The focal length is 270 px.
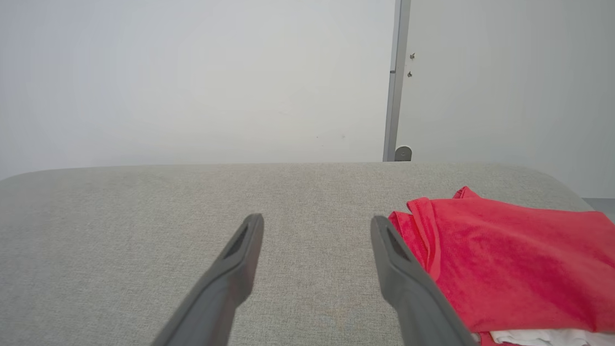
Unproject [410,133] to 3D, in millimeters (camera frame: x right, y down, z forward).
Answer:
(281, -106, 742)

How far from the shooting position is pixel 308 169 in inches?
17.90

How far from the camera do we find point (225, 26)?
22.90 inches

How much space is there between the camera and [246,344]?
225 millimetres

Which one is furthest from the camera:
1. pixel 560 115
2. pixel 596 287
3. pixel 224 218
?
pixel 560 115

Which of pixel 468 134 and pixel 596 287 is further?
pixel 468 134

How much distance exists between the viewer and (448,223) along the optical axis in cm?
26.3

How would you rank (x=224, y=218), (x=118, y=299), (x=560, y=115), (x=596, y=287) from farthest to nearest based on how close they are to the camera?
(x=560, y=115) > (x=224, y=218) > (x=118, y=299) > (x=596, y=287)

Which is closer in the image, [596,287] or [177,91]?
[596,287]

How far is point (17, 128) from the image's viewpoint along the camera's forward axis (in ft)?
2.595

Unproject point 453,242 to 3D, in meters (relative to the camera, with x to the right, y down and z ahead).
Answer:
(0.136, 0.065, 0.252)

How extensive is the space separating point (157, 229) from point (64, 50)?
630mm

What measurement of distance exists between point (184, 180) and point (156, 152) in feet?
1.360

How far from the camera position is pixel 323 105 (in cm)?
64.6

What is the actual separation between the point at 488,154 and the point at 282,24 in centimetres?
63.3

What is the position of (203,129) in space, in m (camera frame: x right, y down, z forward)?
(-0.272, -0.113, 0.726)

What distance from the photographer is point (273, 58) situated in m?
0.604

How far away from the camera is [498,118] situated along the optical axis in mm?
686

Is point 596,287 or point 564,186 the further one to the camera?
point 564,186

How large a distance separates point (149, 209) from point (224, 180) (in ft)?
0.364

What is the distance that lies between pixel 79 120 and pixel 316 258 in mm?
836

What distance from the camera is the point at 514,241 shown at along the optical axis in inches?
9.16

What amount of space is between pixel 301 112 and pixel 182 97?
0.298m
